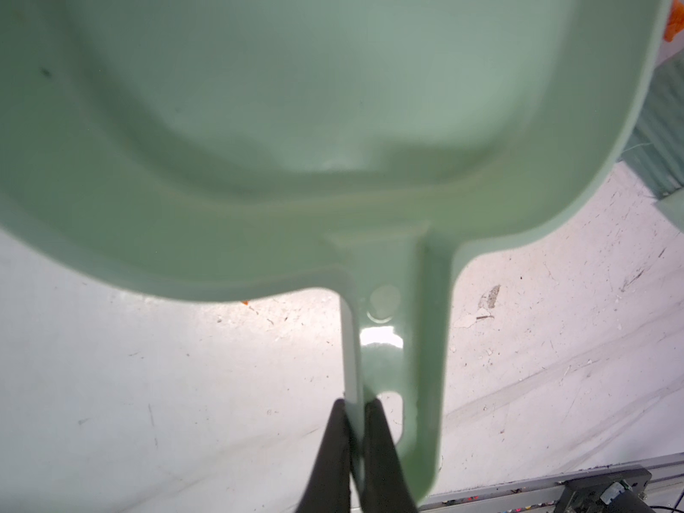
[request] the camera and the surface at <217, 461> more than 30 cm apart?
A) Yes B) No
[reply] B
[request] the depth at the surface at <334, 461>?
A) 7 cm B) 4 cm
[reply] A
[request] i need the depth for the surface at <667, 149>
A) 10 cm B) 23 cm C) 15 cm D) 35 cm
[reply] C
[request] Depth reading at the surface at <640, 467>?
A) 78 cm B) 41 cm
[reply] B
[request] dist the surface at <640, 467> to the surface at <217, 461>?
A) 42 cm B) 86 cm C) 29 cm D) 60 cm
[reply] D
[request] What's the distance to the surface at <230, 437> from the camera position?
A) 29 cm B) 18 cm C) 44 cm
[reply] B
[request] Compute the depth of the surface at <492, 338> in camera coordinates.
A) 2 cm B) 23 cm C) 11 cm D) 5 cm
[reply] B
